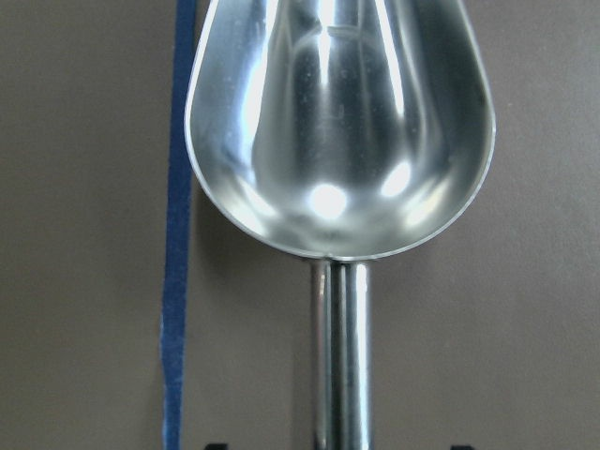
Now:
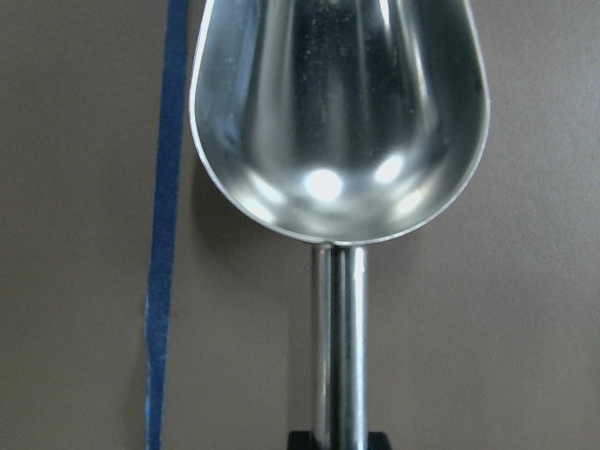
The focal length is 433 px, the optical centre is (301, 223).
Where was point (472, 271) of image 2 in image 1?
[498, 283]
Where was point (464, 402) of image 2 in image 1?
[496, 423]
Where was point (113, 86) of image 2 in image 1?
[124, 107]
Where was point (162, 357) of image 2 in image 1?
[178, 379]
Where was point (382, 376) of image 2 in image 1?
[406, 396]
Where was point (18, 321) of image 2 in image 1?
[34, 345]
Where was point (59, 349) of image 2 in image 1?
[75, 373]
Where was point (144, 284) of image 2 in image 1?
[159, 305]
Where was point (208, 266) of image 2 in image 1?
[222, 285]
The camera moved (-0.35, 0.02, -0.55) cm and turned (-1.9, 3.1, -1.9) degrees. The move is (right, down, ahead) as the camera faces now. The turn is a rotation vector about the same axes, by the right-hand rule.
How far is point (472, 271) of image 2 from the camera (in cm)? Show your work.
Match in image 1: (498, 283)
Lens distortion: small
Without the rotation = (498, 283) rotated by (1.9, -3.1, 1.9) degrees = (468, 273)
Shift in x = 468 - 472 = -4 px, too small to triangulate
Depth by eye ≈ 18.7 cm
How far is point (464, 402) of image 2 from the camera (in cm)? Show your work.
Match in image 1: (496, 423)
Lens distortion: small
Without the rotation = (496, 423) rotated by (1.9, -3.1, 1.9) degrees = (460, 407)
Shift in y = 407 - 402 = 5 px, too small to triangulate
Depth by eye ≈ 18.6 cm
